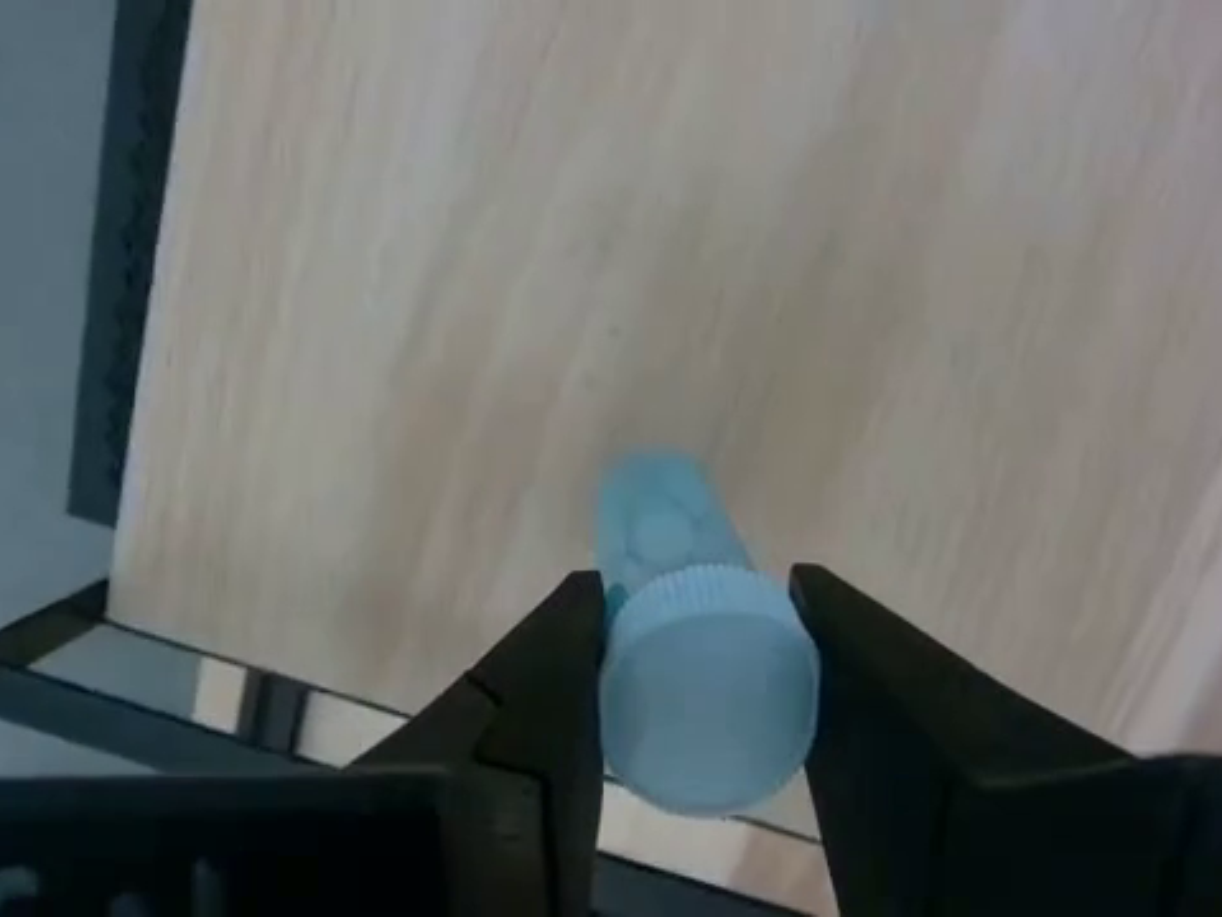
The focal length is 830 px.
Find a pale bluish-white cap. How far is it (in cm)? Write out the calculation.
Position in the image: (709, 686)
Endpoints: (709, 566), (709, 813)
Apparent size = 813 − 566 = 247 px
Actual size ≈ 2.6 cm
Distance = focal length × actual size / apparent size = 830 × 2.6 / 247 = 8.7 cm
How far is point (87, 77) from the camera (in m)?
1.035
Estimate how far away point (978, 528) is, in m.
0.149
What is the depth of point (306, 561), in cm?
16.3
